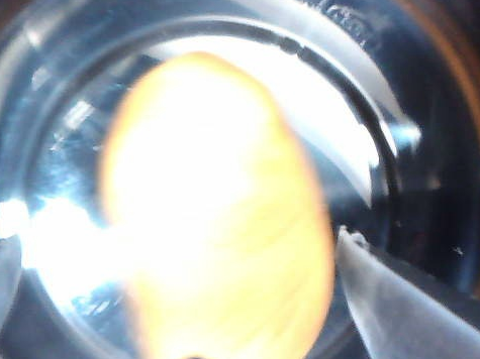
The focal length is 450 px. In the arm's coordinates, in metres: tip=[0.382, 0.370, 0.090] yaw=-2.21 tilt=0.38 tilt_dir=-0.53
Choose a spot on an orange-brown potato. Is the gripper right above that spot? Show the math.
Orange-brown potato: at (212, 216)
Spot straight below the gripper: (189, 241)
Offset right in the picture ≈ 0.007 m
Offset up in the picture ≈ 0.011 m
Picture right, in the arm's axes = (cos(yaw), sin(yaw)) = (cos(-2.21), sin(-2.21)) = (-0.597, -0.803)
Picture up, in the arm's axes = (-sin(yaw), cos(yaw)) = (0.803, -0.597)
Move = offset right × picture right + offset up × picture up = 0.007 × (-0.597, -0.803) + 0.011 × (0.803, -0.597) = (0.005, -0.012) m
Goal = tip + move = (0.382, 0.370) + (0.005, -0.012) = (0.387, 0.358) m
Distance to move = √(0.005² + (-0.012)²) = 0.013 m
Lined up (within 0.02 m)? 0.013 < 0.02, so yes
